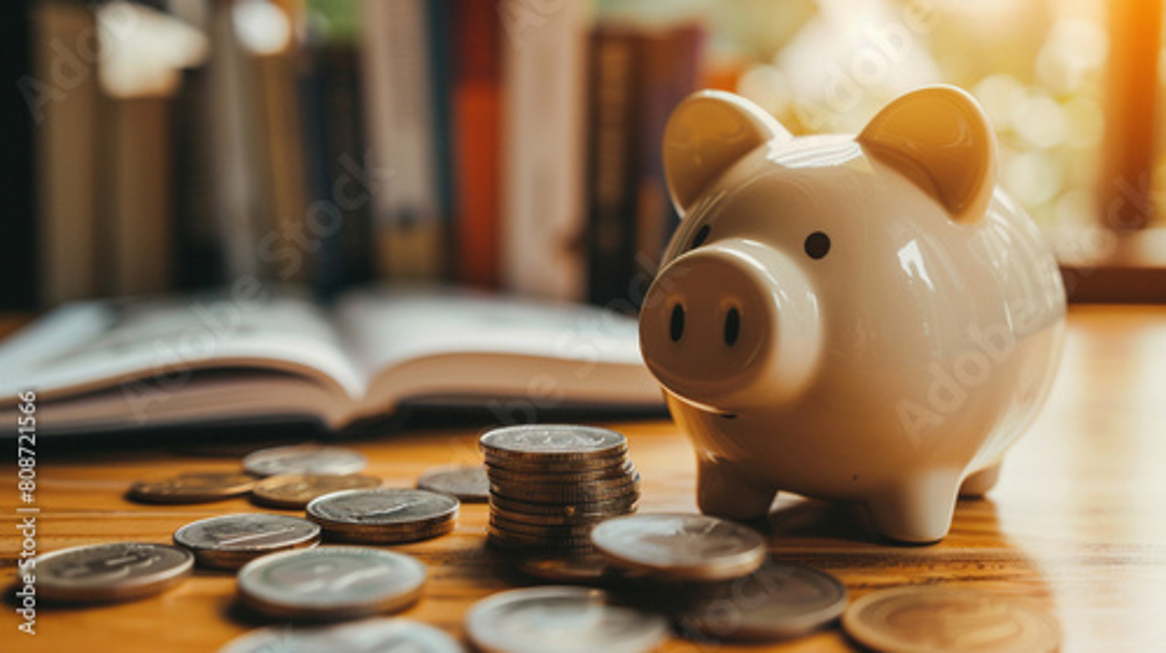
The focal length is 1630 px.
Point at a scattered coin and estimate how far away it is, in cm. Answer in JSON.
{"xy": [329, 584], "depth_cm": 23.6}
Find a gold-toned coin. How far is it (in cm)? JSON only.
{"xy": [306, 488], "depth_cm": 29.9}
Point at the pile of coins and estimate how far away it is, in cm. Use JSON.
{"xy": [556, 486], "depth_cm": 26.0}
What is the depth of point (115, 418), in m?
0.334
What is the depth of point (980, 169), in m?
0.257
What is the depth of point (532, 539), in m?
0.261
